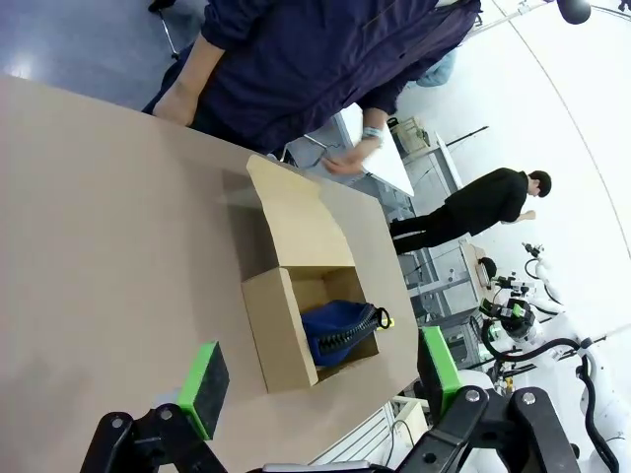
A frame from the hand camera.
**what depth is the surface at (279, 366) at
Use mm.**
The depth is 513 millimetres.

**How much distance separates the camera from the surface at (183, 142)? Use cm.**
I'd say 55.9 centimetres.

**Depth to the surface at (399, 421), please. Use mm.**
That's 1089 millimetres.

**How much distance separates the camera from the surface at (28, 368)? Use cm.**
About 25.8 centimetres from the camera.

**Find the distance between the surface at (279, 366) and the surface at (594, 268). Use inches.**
Roughly 156.7 inches in a straight line.

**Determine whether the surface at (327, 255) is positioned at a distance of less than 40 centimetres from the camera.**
no

